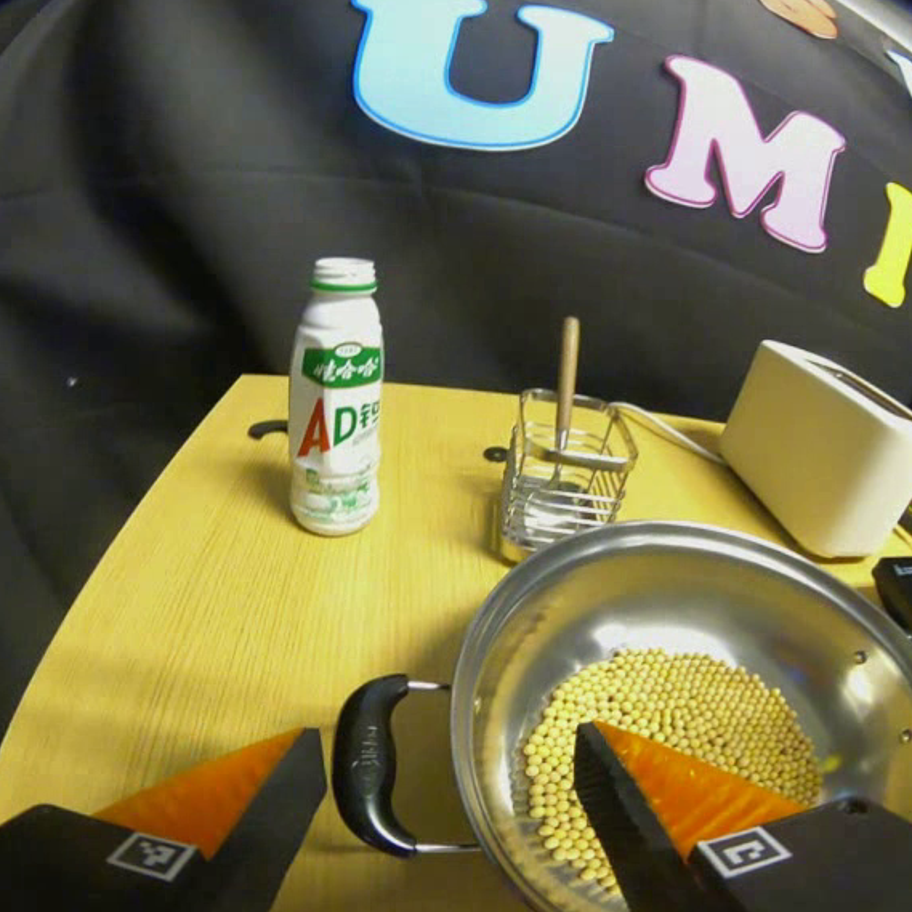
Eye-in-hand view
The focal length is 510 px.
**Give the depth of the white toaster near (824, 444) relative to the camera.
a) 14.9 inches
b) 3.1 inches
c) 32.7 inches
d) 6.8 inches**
a

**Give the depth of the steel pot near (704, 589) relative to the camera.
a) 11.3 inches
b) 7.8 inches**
a

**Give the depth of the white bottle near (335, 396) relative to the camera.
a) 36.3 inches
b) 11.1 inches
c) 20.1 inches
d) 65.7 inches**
b

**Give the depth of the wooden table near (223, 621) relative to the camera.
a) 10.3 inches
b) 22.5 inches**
a

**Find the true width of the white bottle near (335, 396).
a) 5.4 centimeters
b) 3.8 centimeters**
a

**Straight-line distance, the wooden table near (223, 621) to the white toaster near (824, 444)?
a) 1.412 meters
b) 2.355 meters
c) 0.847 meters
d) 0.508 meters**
d

